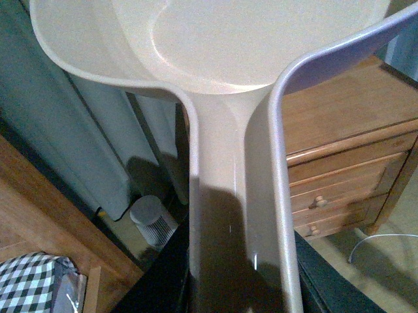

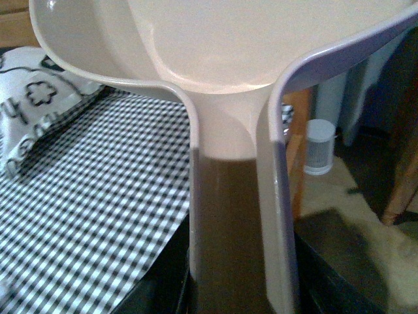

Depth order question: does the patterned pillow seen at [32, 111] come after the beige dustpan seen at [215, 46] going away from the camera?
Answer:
yes
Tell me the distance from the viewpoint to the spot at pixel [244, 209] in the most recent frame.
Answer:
Its depth is about 93 mm.
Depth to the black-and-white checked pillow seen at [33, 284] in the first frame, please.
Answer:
About 402 mm from the camera.
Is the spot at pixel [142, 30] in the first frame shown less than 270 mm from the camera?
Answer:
yes
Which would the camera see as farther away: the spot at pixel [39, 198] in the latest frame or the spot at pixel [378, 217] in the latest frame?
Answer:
My answer is the spot at pixel [378, 217] in the latest frame.
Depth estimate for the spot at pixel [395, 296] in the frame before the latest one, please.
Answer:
It's about 700 mm away.
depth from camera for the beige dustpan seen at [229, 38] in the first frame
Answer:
Roughly 169 mm.
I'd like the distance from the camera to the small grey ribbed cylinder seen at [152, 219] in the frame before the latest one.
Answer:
I'd estimate 818 mm.
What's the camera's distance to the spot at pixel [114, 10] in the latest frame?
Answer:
Looks like 186 mm.
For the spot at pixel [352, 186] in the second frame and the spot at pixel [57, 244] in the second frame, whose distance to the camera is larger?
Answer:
Probably the spot at pixel [352, 186] in the second frame.
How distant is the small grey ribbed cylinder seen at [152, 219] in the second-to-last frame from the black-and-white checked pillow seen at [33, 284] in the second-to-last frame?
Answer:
It comes to 427 mm.
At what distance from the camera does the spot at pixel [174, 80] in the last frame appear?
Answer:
Approximately 176 mm.
